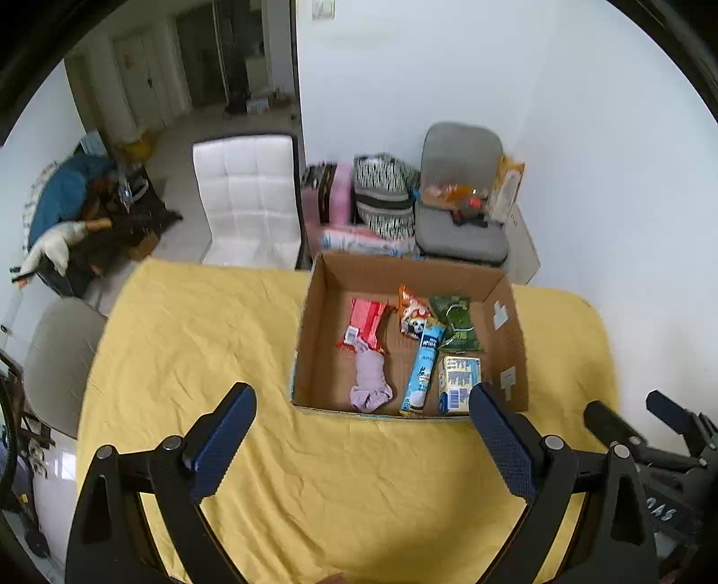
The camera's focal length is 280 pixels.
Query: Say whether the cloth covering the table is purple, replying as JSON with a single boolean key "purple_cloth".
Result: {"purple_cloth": false}
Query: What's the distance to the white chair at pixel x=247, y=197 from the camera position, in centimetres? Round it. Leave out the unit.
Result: 83
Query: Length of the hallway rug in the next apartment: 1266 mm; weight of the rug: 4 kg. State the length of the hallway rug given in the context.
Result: The hallway rug is 1266 mm long.
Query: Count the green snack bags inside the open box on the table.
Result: There is one green snack bag in the box.
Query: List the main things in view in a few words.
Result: Cardboard box, snack packs, yellow tablecloth, chairs, robot grippers
